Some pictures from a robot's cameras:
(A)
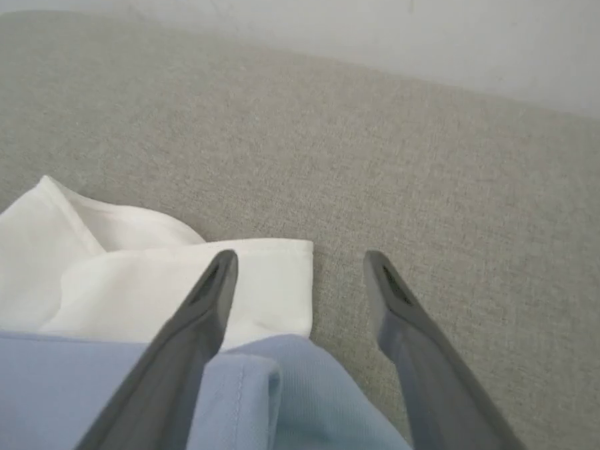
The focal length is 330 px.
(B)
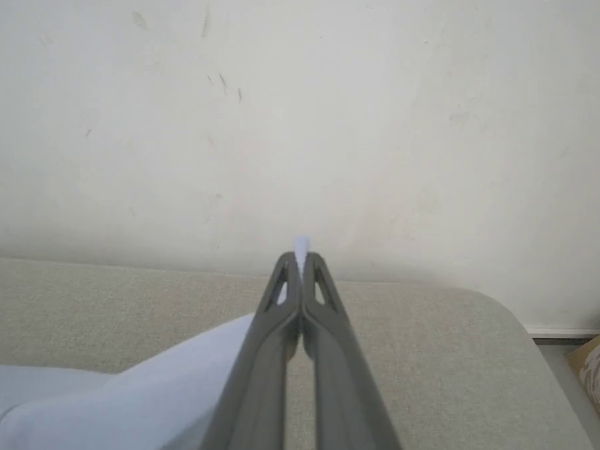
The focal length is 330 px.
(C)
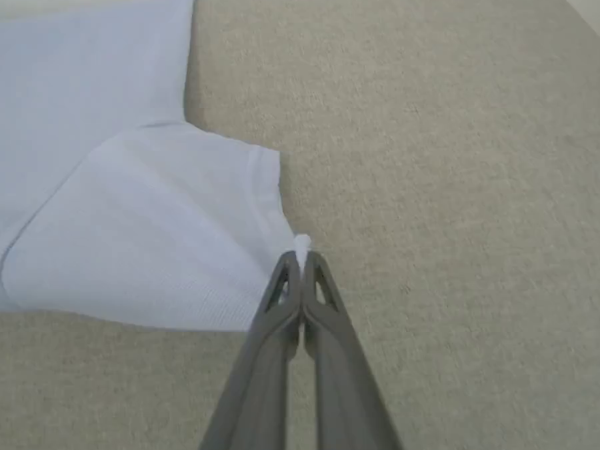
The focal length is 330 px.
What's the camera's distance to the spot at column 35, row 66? around 263 mm
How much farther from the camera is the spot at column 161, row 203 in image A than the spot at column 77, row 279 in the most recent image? 41 mm
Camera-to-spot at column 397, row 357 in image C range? around 183 mm
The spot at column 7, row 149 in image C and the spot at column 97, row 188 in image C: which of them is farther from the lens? the spot at column 7, row 149 in image C
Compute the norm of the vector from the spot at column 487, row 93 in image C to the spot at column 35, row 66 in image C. around 376 mm
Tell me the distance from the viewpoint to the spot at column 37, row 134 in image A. around 256 mm
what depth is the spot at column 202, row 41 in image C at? around 303 mm
